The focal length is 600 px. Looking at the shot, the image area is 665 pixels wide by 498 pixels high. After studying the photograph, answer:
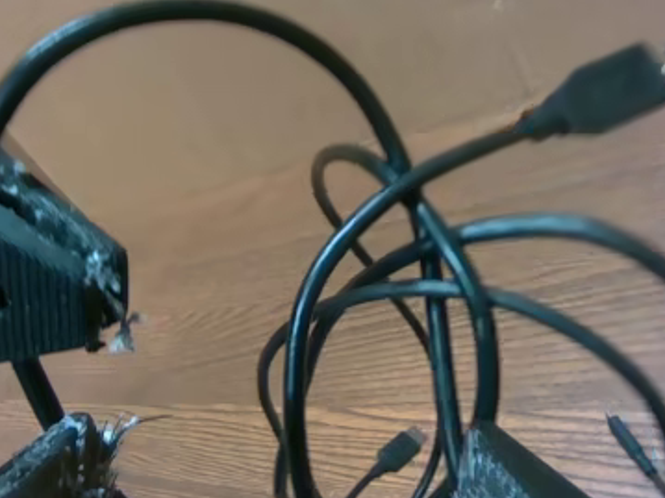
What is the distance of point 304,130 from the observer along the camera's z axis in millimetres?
773

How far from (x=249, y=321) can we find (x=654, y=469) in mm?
387

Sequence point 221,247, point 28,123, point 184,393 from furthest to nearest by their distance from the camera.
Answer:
point 28,123 → point 221,247 → point 184,393

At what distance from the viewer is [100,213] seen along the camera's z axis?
1.056 m

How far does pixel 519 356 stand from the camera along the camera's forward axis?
430 mm

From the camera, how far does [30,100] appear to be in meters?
0.894

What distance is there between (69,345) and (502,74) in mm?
619

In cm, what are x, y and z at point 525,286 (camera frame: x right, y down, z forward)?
(14.6, 2.8, 47.1)

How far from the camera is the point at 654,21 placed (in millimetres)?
560

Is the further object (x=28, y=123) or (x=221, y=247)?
(x=28, y=123)

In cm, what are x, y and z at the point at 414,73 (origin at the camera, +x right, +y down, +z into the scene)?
(9.0, -19.6, 66.7)

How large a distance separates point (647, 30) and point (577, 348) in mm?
336

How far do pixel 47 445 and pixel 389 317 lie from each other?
452 mm

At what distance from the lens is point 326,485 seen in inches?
17.04

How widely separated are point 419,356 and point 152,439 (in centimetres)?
27.1

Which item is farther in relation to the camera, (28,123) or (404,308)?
(28,123)

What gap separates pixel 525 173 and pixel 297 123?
31.4 centimetres

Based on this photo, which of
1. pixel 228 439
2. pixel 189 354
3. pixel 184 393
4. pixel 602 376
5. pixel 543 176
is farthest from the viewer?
pixel 189 354

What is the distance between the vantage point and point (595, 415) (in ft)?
1.229

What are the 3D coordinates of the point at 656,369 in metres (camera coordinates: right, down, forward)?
(0.194, 0.072, 0.376)

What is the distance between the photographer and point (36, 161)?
3.298 feet

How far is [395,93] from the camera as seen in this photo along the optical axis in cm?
69.2
